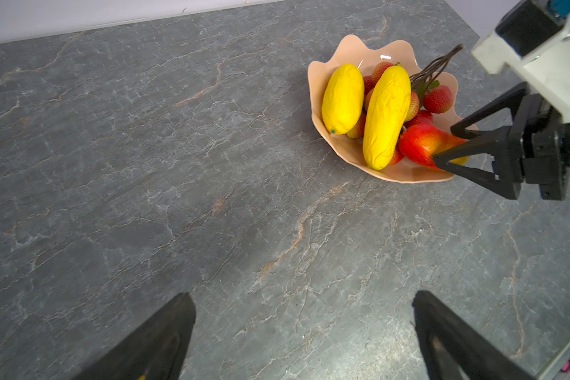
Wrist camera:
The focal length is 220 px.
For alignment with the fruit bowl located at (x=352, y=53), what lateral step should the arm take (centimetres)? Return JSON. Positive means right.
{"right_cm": 9.5}
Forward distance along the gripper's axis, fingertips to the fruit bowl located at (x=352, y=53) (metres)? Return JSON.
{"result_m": 0.350}
